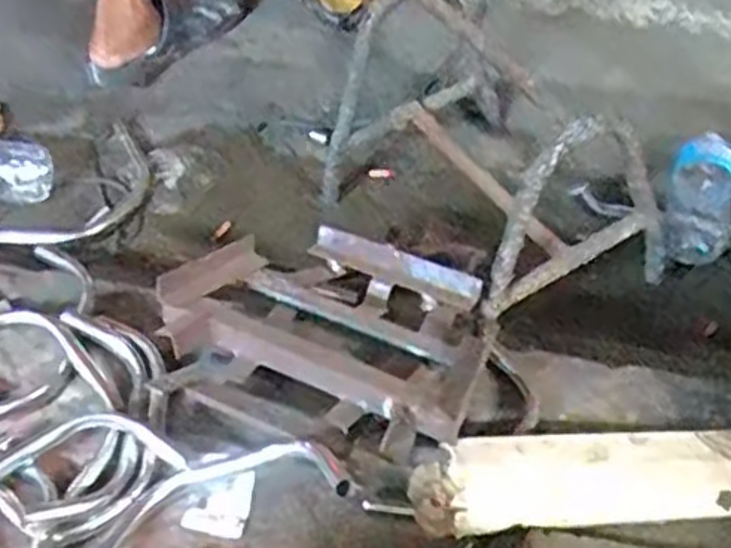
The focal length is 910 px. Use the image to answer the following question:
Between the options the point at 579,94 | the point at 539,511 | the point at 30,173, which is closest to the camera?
the point at 539,511

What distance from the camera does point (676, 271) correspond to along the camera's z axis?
1163mm

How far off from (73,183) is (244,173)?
0.785ft

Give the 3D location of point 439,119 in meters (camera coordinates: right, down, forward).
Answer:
(0.102, -0.213, 1.262)

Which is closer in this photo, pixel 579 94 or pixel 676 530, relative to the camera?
pixel 676 530

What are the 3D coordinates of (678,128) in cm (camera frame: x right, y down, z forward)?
(46.4, -21.6, 137.9)

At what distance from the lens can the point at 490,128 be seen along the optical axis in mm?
1281

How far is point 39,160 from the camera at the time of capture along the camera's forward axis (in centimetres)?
120.5

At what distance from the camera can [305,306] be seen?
3.057 ft

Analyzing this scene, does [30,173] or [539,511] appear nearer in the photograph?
[539,511]

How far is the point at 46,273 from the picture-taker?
984mm

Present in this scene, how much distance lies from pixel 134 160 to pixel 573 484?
0.774 m

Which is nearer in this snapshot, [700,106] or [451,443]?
[451,443]

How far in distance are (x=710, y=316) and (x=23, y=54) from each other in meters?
1.080

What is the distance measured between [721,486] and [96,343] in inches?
23.21

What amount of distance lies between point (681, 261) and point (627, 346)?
13.1 centimetres

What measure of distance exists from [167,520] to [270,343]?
195 millimetres

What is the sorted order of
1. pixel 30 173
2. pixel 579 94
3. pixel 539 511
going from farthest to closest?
1. pixel 579 94
2. pixel 30 173
3. pixel 539 511

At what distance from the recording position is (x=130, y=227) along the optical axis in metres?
1.199

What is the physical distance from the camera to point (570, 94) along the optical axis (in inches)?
53.90

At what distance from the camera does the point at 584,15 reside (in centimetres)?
141.3

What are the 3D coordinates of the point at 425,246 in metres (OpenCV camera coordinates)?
(0.076, -0.035, 1.163)

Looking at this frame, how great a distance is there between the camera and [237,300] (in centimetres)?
91.9
